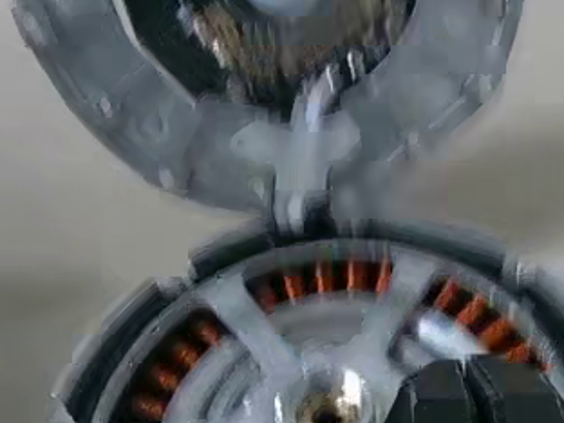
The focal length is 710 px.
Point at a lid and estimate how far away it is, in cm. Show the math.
Location: (272, 38)
Opposite edges: (33, 50), (508, 50)
Size in pixels = 508 - 33 = 475 px
Real size ≈ 8.1 cm
Distance = focal length · real size / size in pixels = 710 · 8.1 / 475 = 12.1 cm
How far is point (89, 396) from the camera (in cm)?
11.4
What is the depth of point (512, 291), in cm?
11.6
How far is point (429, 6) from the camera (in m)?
0.123
